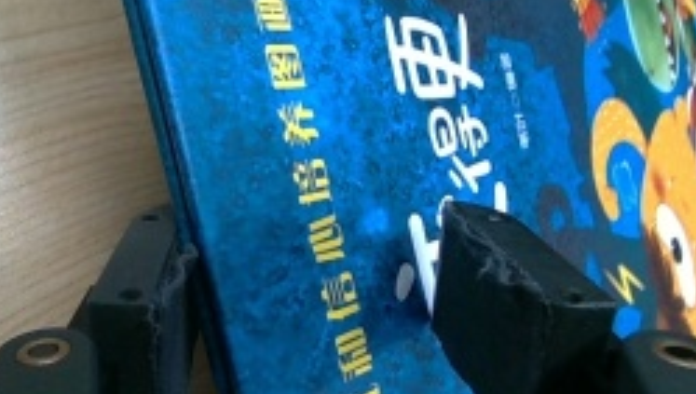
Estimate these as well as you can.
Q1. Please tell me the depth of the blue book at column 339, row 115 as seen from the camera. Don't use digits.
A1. eleven centimetres

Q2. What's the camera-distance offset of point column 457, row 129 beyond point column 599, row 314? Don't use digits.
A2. seven centimetres

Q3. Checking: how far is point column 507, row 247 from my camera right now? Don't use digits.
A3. nine centimetres

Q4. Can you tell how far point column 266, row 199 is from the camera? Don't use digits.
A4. nine centimetres

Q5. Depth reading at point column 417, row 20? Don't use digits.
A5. fourteen centimetres

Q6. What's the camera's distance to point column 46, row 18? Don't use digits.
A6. fourteen centimetres

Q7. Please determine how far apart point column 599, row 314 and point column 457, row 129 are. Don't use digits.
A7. seven centimetres

